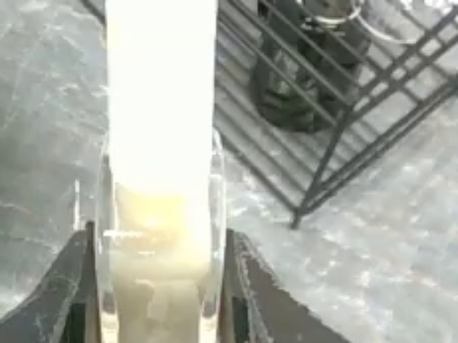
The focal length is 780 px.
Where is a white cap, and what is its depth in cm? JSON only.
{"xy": [163, 14], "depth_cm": 10.5}
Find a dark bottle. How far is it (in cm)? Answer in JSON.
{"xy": [308, 18], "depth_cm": 53.6}
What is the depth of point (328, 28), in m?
0.531
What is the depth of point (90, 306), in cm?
12.8
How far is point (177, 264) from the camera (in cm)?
12.1
